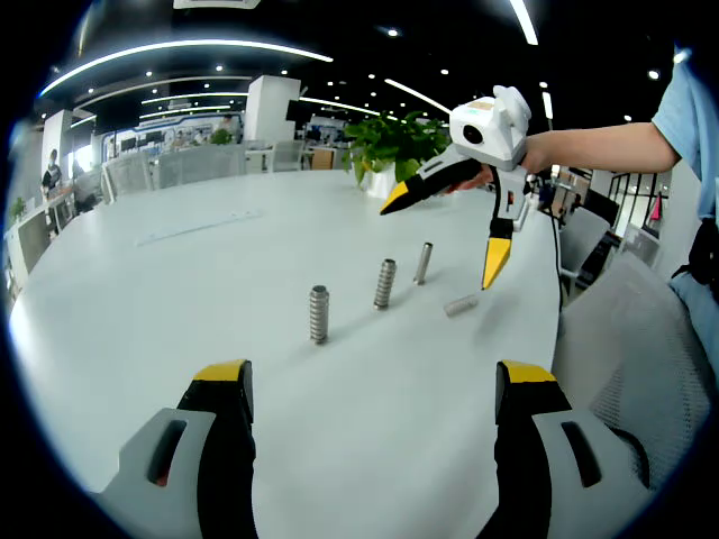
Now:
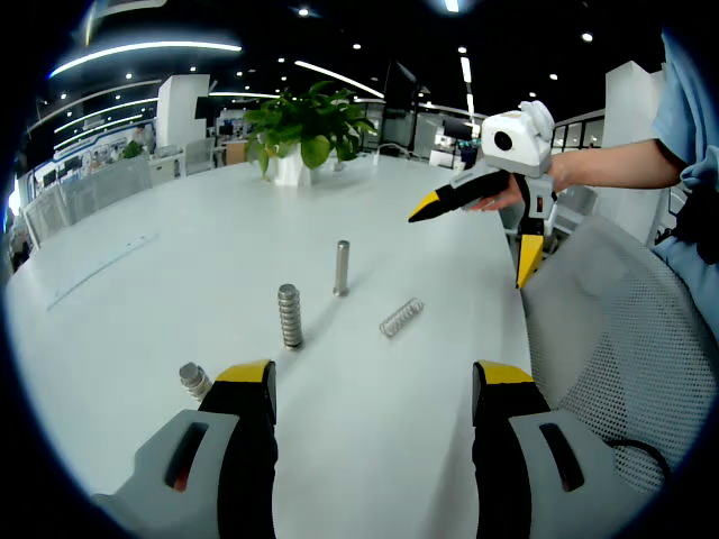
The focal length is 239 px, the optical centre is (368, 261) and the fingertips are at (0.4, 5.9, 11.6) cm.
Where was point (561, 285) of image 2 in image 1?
[590, 313]
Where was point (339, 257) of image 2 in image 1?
[423, 255]
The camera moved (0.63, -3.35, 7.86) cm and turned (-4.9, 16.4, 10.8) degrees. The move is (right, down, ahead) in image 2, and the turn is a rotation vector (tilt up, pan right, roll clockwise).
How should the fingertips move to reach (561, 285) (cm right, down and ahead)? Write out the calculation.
In image 1: (590, 313)
Lens distortion: too large to triangulate
Depth ~ 22.0 cm
Right of the camera ~ 23.5 cm
Down from the camera ~ 2.9 cm
From the fingertips = (right, down, depth) - fingertips = (23.5, 2.9, 22.0) - (0.4, 5.9, 11.6) = (23.1, -3.0, 10.4) cm
Between the fingers? no
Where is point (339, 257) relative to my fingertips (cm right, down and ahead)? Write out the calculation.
In image 1: (423, 255)
Lens distortion: small
Without the rotation = (423, 255) rotated by (4.9, -16.4, -10.8) degrees = (350, 231)
Parallax in y = 231 - 257 = -26 px
Pixels from centre = 231 - 261 = -30 px
Depth = (focal length * move down - pixels from centre * move ahead) / parallax = (239 * (-3.35) - (-30) * 7.86) / (-26) = (-800.65 - (-235.8)) / (-26) = -564.85 / (-26) = 21.7 cm
Right of the camera = (x - centre x) * depth / focal length = (339 - 368) * 21.7 / 239 = -2.6 cm
Down from the camera = (y - centre y) * depth / focal length = (257 - 261) * 21.7 / 239 = -0.4 cm
From the fingertips = (right, down, depth) - fingertips = (-2.6, -0.4, 21.7) - (0.4, 5.9, 11.6) = (-3.0, -6.3, 10.1) cm
Between the fingers? no
